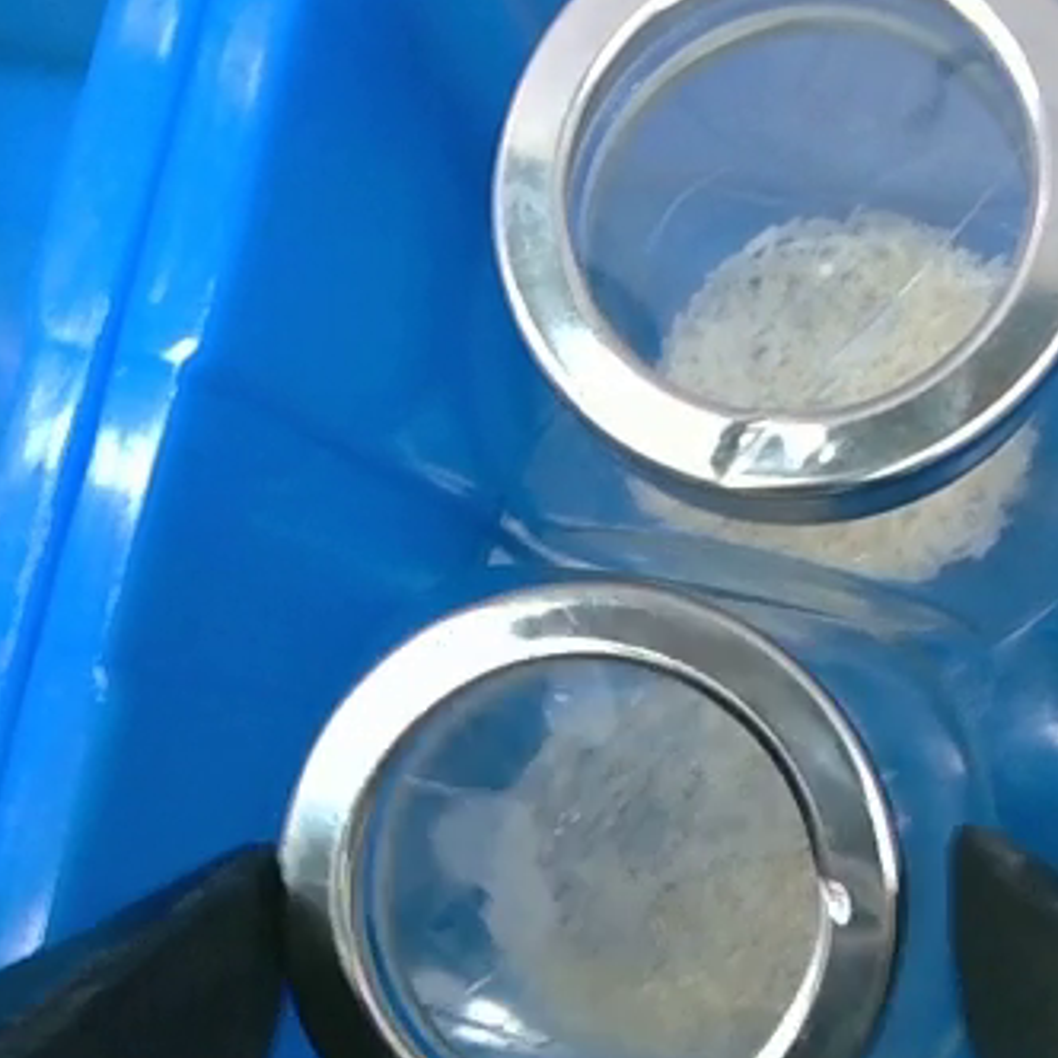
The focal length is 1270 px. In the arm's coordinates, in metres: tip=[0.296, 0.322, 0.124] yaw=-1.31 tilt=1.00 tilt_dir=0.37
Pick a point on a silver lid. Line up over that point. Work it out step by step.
Silver lid: pixel (836, 20)
Spot straight below the gripper: (618, 869)
Error right in the image ≈ 0.029 m
Error up in the image ≈ 0.092 m
Image right, in the arm's axes = (cos(yaw), sin(yaw)) = (cos(-1.31), sin(-1.31)) = (0.258, -0.966)
Image up, in the arm's axes = (-sin(yaw), cos(yaw)) = (0.966, 0.258)
Move = error right * image right + error up * image up = 0.029 * (0.258, -0.966) + 0.092 * (0.966, 0.258) = (0.096, -0.004) m
Goal = tip + move = (0.296, 0.322) + (0.096, -0.004) = (0.392, 0.318) m
Distance to move = sqrt(0.096^2 + (-0.004)^2) = 0.096 m
Lined up before the move (within 0.02 m)? 0.096 >= 0.02, so no
